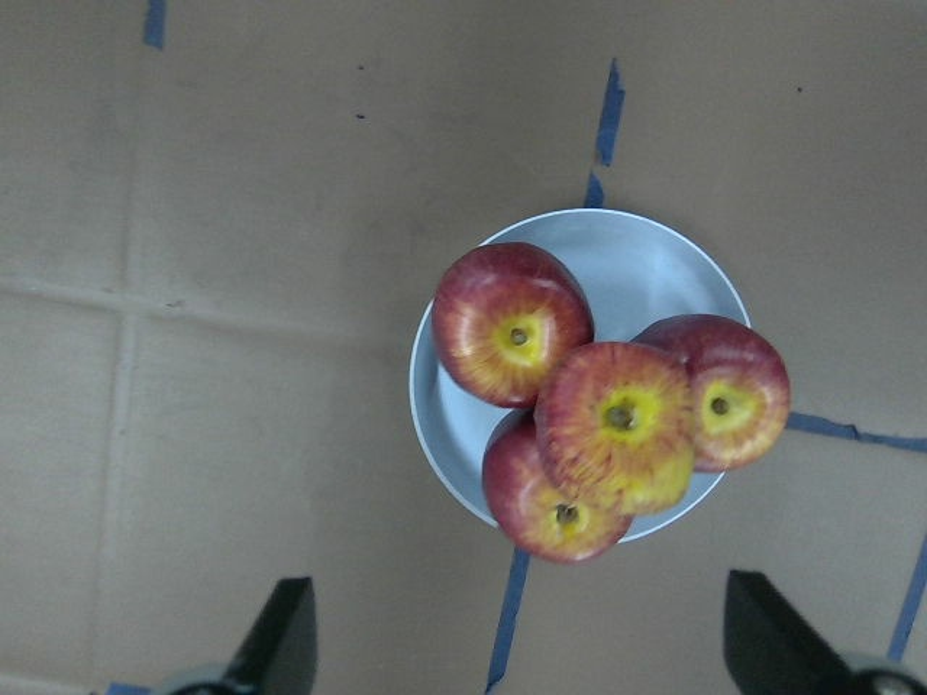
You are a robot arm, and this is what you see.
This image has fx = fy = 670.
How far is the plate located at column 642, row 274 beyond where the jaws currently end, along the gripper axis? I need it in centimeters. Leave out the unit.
20.4
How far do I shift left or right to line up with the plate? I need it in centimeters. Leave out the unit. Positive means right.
+7.9
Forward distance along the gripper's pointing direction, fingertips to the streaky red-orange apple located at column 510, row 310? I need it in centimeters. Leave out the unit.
13.8
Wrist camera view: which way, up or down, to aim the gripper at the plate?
up
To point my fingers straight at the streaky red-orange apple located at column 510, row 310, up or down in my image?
up
